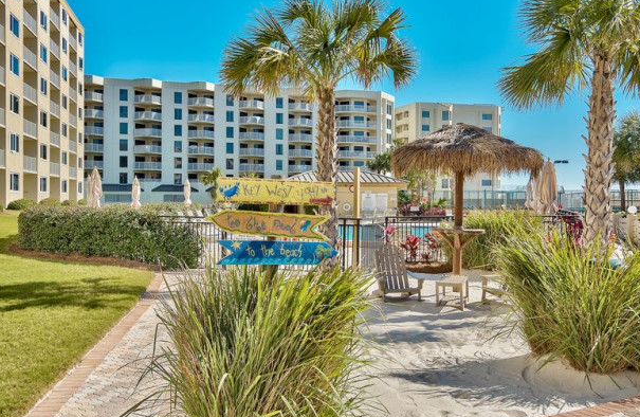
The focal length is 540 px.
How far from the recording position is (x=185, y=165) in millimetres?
70509

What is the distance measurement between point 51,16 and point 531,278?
1832 inches

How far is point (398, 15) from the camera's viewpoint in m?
10.6

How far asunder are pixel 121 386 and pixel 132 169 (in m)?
68.2

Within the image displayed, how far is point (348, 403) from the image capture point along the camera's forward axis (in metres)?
3.81

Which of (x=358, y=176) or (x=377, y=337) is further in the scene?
(x=358, y=176)

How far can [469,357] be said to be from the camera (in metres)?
6.48

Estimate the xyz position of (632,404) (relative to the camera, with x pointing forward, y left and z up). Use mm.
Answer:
(4840, -2712, -1711)

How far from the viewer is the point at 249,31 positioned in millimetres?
10673

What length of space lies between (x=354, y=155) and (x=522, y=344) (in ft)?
232

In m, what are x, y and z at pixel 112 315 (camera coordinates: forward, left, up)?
(8.22, 3.26, -1.68)

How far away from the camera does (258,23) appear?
10.6 metres

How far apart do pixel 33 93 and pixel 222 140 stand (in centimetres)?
3605

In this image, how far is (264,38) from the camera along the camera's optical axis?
1068 centimetres

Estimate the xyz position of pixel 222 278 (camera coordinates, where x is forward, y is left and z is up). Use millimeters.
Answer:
(4072, 749, -539)

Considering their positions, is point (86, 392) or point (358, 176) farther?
point (358, 176)

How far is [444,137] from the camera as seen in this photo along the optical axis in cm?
1136

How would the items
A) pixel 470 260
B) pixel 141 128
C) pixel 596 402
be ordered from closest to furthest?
pixel 596 402 → pixel 470 260 → pixel 141 128

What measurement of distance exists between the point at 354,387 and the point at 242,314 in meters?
1.14

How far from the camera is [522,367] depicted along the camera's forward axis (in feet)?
19.7

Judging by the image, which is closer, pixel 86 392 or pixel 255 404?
pixel 255 404

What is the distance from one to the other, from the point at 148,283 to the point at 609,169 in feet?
29.8

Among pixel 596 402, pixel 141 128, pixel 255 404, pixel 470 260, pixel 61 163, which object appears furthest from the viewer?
pixel 141 128
